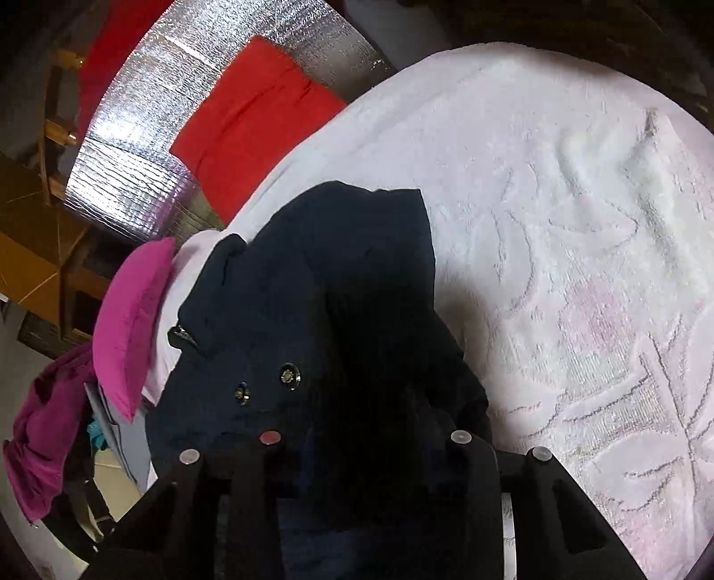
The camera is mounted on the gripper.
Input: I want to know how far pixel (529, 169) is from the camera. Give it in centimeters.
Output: About 14.9 cm from the camera.
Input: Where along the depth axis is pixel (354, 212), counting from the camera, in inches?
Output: Its depth is about 7.5 in.
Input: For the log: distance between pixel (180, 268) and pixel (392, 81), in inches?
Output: I'd say 22.0 in.
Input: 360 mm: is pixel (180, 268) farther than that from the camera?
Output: Yes.
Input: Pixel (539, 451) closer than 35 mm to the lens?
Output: No.
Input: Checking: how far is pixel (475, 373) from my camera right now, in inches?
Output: Depth: 5.4 in.
